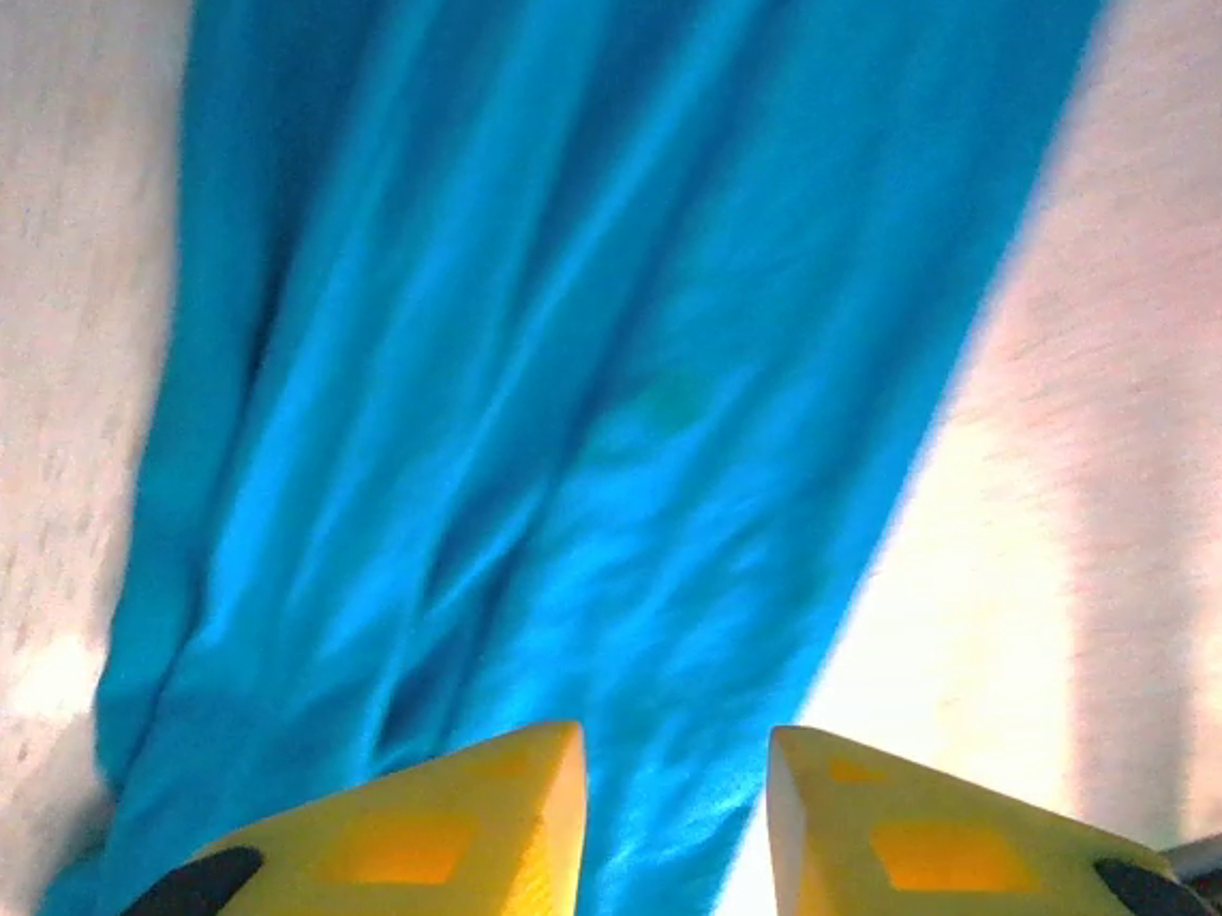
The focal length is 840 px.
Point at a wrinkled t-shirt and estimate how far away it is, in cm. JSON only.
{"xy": [578, 382], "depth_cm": 21.0}
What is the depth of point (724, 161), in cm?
21.1
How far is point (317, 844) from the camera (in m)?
0.065
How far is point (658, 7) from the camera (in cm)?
19.5
